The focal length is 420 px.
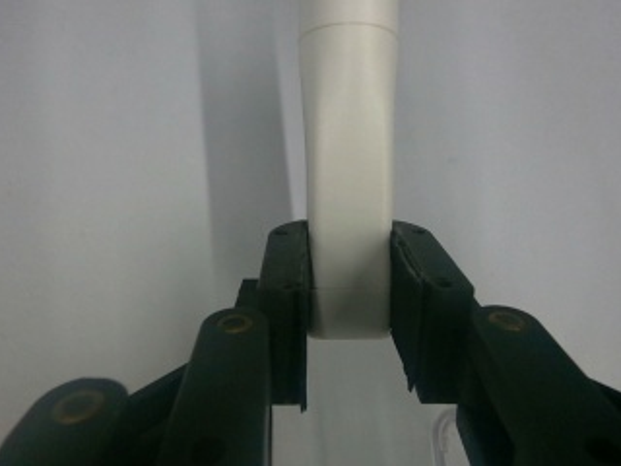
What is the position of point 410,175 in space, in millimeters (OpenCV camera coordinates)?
(37, -21, 156)

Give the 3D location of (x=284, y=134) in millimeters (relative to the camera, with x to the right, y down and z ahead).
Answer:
(-9, -33, 143)

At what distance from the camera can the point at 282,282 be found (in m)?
0.077

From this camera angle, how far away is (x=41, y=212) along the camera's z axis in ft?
0.391

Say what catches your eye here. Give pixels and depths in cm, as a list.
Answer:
- white cylinder [348,175]: 9.2 cm

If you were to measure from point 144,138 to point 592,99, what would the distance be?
0.190 m

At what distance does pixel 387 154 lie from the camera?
9.3 cm

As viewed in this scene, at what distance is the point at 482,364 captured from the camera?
0.066 m

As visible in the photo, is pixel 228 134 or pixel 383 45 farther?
pixel 228 134

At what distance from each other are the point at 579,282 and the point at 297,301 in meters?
0.149

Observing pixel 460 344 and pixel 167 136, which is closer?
pixel 460 344

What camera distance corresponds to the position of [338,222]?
0.093 m

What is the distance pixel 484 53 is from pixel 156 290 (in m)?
0.156

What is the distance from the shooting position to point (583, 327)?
17.0 centimetres

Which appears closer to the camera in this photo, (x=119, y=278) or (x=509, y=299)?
(x=119, y=278)

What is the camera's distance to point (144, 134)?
0.130 meters

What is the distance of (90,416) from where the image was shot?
0.176ft

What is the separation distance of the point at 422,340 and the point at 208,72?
0.356ft
